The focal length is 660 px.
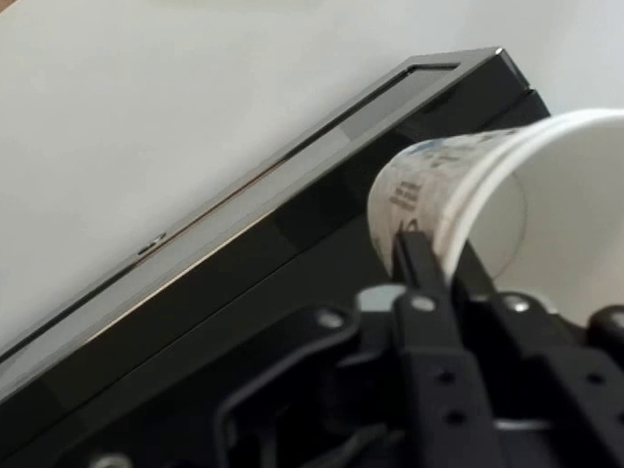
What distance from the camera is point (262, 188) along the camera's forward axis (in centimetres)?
51.1

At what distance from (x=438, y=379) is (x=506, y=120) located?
29.4cm

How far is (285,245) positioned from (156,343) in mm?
95

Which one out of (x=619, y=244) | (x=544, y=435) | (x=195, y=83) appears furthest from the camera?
(x=195, y=83)

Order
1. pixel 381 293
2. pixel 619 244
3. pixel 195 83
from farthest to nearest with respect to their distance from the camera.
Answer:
pixel 195 83, pixel 619 244, pixel 381 293

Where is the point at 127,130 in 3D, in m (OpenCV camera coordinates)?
(-0.182, -0.103, 0.648)

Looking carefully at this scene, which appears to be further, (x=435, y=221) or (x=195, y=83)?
(x=195, y=83)

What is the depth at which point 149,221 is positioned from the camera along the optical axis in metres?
0.67

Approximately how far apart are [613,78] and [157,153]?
0.46 metres

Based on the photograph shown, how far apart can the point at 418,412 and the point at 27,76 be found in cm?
63.8

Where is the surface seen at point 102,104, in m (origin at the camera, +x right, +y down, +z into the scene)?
(-0.205, -0.127, 0.641)

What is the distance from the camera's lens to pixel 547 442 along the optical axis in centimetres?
9.4

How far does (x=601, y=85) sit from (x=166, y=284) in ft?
1.64

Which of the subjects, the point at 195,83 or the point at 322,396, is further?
the point at 195,83

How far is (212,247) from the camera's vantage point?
377 mm

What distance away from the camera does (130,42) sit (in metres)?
0.63

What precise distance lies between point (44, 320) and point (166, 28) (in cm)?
32.4

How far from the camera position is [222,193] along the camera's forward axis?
2.159ft

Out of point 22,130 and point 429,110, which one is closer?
point 429,110

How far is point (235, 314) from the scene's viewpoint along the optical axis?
0.38 meters

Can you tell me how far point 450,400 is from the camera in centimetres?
9.3

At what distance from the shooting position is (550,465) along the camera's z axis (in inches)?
3.52

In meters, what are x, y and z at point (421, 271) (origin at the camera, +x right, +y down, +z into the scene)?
(0.024, 0.008, 0.145)
